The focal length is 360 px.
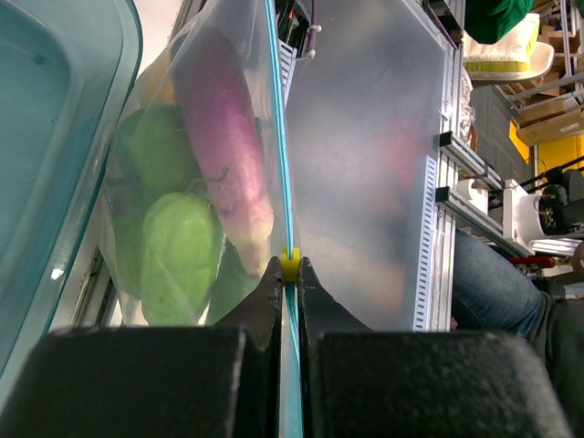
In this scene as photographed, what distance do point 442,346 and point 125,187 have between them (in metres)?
0.261

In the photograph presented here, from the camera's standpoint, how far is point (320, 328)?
0.078 m

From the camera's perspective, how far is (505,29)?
1.188 m

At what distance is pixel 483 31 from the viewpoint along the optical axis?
1.219 m

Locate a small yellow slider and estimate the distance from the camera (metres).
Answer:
(289, 265), 0.134 metres

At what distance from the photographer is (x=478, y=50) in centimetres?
137.3

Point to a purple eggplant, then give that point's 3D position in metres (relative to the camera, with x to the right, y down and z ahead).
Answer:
(229,137), at (-0.039, -0.050, 0.209)

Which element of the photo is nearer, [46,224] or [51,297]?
[51,297]

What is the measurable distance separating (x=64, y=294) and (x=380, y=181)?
0.470 metres

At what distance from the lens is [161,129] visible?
9.32 inches

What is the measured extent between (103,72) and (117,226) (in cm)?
11.5

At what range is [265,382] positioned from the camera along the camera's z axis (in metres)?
0.052

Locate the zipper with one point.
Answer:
[284,164]

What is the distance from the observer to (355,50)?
57.5 cm

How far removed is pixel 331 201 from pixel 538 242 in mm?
640

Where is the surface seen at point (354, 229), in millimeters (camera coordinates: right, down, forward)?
(87, 11, 526)

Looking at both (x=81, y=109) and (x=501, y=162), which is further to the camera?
(x=501, y=162)

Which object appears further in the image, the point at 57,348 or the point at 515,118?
the point at 515,118

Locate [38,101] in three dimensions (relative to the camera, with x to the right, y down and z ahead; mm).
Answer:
(-214, -100, 294)

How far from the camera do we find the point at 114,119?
25.3cm
